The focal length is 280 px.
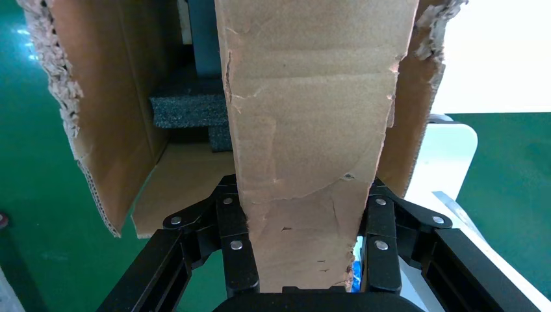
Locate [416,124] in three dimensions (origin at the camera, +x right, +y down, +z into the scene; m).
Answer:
(0.125, -0.031, 0.251)

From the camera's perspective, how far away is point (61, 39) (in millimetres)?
192

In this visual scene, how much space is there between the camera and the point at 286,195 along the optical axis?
11.7 centimetres

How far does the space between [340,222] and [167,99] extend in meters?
0.310

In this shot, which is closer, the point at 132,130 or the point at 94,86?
the point at 94,86

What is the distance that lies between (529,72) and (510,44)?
7.2 centimetres

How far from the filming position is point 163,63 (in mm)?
419

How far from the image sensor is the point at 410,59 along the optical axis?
0.792 ft

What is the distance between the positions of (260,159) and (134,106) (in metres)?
0.275

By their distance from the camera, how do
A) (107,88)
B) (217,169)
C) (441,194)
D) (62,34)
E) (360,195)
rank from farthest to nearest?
1. (441,194)
2. (217,169)
3. (107,88)
4. (62,34)
5. (360,195)

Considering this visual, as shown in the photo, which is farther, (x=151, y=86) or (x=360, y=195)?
(x=151, y=86)

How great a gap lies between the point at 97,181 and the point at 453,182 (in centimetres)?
110.6

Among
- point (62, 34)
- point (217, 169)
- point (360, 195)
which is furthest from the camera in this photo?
point (217, 169)

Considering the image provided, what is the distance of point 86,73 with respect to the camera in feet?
0.741

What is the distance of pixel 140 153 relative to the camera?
335mm

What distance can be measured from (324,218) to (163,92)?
1.078ft

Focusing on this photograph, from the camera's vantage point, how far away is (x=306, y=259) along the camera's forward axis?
0.135 m

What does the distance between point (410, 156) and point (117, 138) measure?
284 mm

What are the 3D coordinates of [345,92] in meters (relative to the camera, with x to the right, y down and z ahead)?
(0.024, -0.023, 0.097)

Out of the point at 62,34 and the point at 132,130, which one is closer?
the point at 62,34

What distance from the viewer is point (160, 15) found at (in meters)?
0.400

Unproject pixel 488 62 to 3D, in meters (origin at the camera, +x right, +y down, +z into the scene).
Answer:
(0.336, -0.153, 0.442)

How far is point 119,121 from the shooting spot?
0.284m
